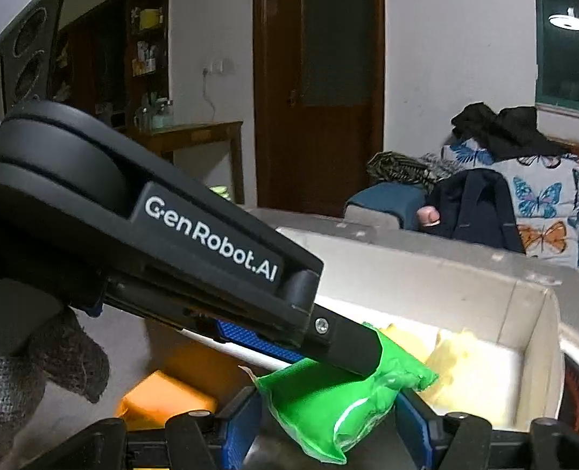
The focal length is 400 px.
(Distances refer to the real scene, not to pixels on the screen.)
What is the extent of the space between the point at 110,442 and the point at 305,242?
346mm

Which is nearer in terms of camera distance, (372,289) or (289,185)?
(372,289)

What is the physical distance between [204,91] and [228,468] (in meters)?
2.867

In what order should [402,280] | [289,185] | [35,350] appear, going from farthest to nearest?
[289,185] → [402,280] → [35,350]

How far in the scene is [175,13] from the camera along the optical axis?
2628 millimetres

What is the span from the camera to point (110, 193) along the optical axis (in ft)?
0.249

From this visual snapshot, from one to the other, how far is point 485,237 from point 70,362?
4.467ft

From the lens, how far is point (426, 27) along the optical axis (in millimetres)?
1796

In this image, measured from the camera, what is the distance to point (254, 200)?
107.98 inches

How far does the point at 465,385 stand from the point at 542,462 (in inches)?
6.65

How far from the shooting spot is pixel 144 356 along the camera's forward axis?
1.117 feet

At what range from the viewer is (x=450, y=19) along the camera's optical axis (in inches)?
67.48

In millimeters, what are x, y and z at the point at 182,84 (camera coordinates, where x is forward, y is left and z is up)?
(2774, 806, 1138)

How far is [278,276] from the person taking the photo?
9.9cm

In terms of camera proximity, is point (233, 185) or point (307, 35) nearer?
point (307, 35)

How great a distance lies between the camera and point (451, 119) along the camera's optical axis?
68.13 inches

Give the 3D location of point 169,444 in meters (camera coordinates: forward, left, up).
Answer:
(0.075, 0.027, -0.044)

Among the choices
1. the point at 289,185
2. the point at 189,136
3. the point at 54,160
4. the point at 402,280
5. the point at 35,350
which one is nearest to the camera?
the point at 54,160

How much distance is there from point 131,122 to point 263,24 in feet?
5.225

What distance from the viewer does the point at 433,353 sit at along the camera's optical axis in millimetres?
238

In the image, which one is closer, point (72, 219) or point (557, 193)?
point (72, 219)

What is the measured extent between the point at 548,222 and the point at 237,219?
1.612 metres

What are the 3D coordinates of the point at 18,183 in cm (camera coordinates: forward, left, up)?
(6.3, 5.2, 1.2)
